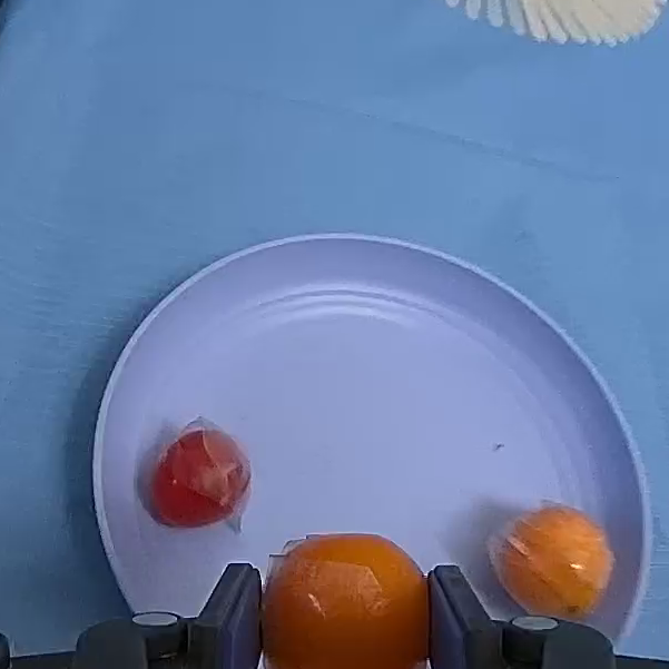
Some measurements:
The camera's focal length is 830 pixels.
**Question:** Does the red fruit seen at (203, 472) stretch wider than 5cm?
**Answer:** No.

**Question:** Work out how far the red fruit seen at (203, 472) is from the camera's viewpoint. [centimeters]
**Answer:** 25.5

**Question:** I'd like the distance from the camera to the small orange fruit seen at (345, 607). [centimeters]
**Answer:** 13.6

